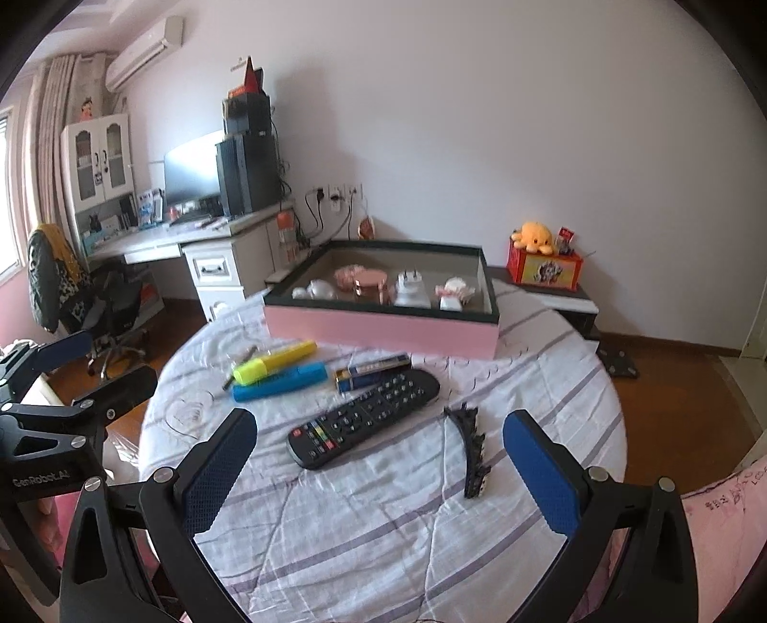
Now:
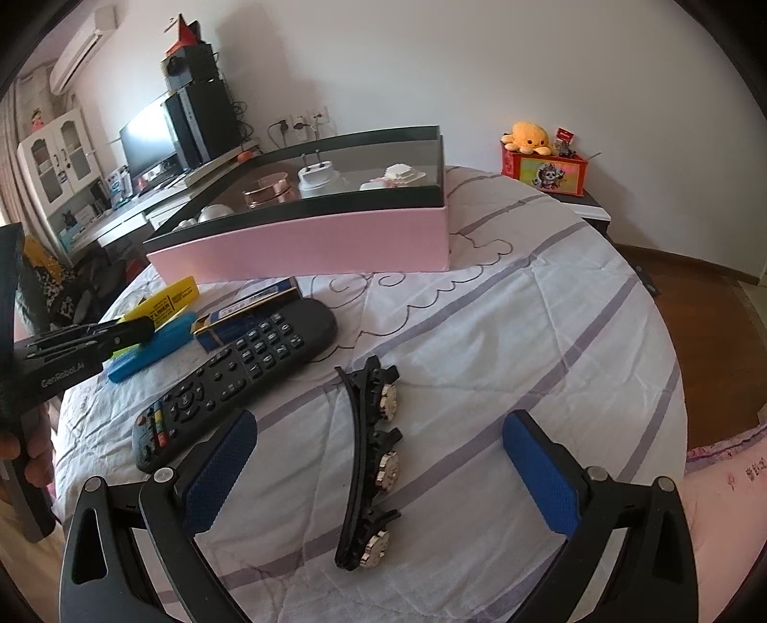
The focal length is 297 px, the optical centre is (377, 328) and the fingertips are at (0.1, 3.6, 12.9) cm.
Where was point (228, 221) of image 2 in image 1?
[347, 304]
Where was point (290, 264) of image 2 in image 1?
[393, 342]
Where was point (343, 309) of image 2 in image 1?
[439, 376]
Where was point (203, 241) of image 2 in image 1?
[324, 313]
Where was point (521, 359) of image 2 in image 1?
[534, 407]
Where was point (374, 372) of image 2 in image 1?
[467, 409]
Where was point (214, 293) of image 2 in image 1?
[329, 352]
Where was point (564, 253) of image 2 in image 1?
[557, 352]
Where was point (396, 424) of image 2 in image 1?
[481, 433]
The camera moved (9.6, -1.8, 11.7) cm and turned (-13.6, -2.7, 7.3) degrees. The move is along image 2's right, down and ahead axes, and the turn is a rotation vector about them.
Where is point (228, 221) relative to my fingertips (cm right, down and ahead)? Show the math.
Same point in image 1: (347, 304)
Lens distortion: too large to triangulate
Depth by eye ≈ 18.6 cm
Right of the camera ≈ -10.9 cm
Down from the camera ≈ -7.8 cm
From the fingertips = (right, down, depth) - fingertips = (-10.9, -7.8, 18.6) - (0.1, 3.6, 12.9) = (-11.0, -11.4, 5.7) cm
If I closed now, would that point be between the fingertips? no
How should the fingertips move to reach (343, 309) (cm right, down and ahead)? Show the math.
Same point in image 1: (439, 376)
Lens distortion: small
Corrected for the turn = (439, 376) rotated by (13.6, 2.7, -7.3) degrees = (454, 296)
Disparity in x = 454 - 343 = 111 px
Pixels from centre = 454 - 377 = 77 px
Depth = (focal length · move right - pixels from centre · move ahead) / disparity = (297 · 9.6 - 77 · 11.7) / 111 = (2851.2 - 900.9) / 111 = 1950.3 / 111 = 17.6 cm
Right of the camera = (x - centre x) · depth / focal length = (343 - 377) · 17.6 / 297 = -2.0 cm
Down from the camera = (y - centre y) · depth / focal length = (309 - 328) · 17.6 / 297 = -1.1 cm
From the fingertips = (right, down, depth) - fingertips = (-2.0, -1.1, 17.6) - (0.1, 3.6, 12.9) = (-2.1, -4.7, 4.7) cm
If I closed now, would that point be between the fingertips? no
